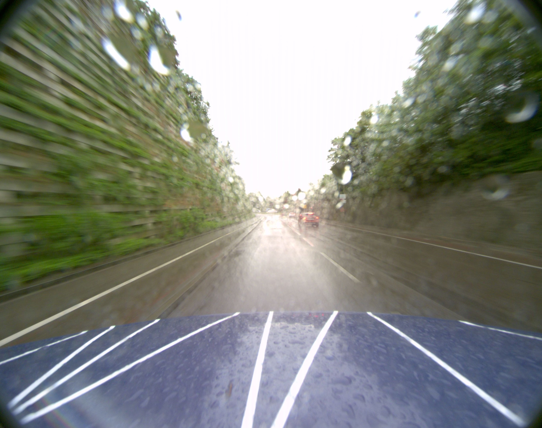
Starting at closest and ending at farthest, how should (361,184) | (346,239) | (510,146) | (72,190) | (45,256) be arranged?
(45,256) < (72,190) < (510,146) < (346,239) < (361,184)

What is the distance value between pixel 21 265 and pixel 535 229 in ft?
45.4

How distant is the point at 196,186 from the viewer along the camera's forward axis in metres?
16.1

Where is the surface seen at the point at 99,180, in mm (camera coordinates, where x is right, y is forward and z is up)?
(-6140, 6766, 1269)

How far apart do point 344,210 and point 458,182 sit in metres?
16.9

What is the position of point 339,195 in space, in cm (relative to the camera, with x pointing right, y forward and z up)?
(1078, 3037, 333)

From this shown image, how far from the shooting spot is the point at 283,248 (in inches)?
352

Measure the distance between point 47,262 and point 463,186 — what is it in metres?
14.9

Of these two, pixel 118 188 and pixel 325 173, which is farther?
pixel 325 173

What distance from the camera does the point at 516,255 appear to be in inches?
241

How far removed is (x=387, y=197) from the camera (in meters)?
15.5

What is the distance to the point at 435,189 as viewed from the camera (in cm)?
1043

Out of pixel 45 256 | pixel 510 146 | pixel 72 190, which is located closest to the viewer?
pixel 45 256

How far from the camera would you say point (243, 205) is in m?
40.1

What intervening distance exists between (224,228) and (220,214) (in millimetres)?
4171

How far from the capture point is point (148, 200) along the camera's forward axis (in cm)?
937

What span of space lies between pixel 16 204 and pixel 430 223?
52.0ft

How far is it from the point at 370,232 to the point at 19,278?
1644cm

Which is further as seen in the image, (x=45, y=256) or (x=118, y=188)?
(x=118, y=188)

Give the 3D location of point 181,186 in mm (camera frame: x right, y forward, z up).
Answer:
(-5552, 11653, 1799)

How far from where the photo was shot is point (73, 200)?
5.85 m

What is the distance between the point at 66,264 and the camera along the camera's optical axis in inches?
189

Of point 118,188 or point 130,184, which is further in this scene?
point 130,184
